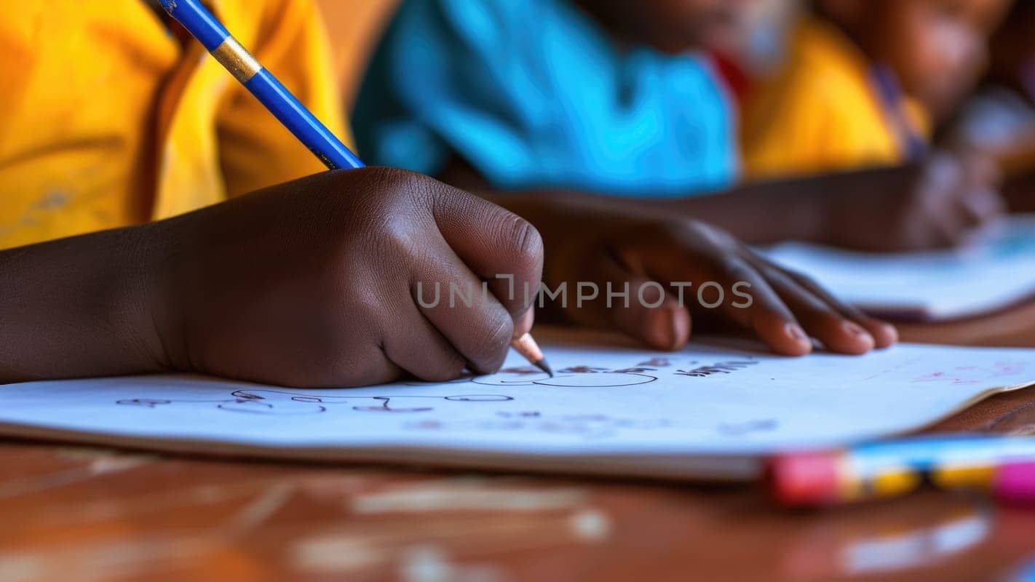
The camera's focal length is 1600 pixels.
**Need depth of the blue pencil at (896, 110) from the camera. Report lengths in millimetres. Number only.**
1066

